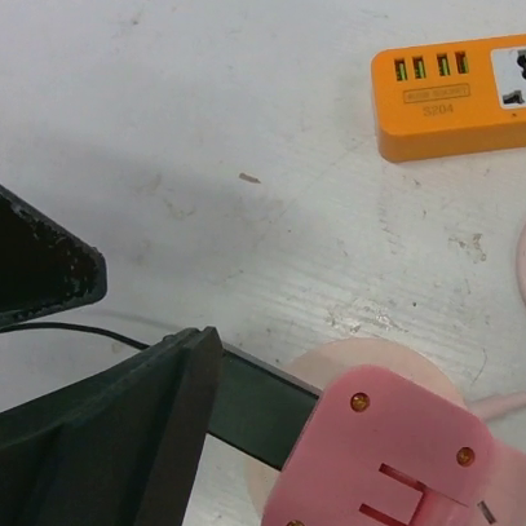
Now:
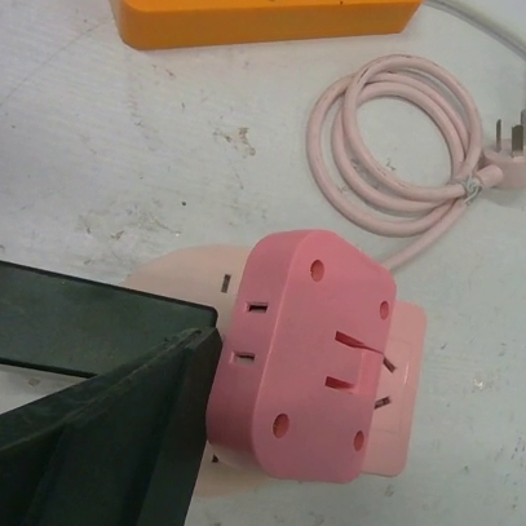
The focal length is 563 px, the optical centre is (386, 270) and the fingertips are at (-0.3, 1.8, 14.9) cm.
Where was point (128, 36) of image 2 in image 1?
[384, 153]
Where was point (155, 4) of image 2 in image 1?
[407, 128]
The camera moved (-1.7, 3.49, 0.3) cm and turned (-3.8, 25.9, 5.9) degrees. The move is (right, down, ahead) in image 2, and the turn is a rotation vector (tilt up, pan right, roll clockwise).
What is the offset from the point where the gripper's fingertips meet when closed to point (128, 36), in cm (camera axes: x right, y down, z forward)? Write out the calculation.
Same point in image 1: (384, 153)
Lens distortion: small
With the camera's turn undone = (384, 153) rotated by (3.8, -25.9, -5.9) degrees = (91, 112)
Shift in y = 112 - 36 = 76 px
Pixels from centre = 112 - 270 = -158 px
Depth = (focal length * move down - pixels from centre * move ahead) / shift = (563 * 3.49 - (-158) * 0.3) / 76 = (1964.87 - (-47.4)) / 76 = 2012.27 / 76 = 26.5 cm
Right of the camera: about -12.2 cm
Down from the camera: about -11.1 cm
Offset = (right, down, depth) - fingertips = (-12.2, -11.1, 26.5) - (-0.3, 1.8, 14.9) = (-11.9, -12.9, 11.6) cm
Would the fingertips close on that exact spot? no
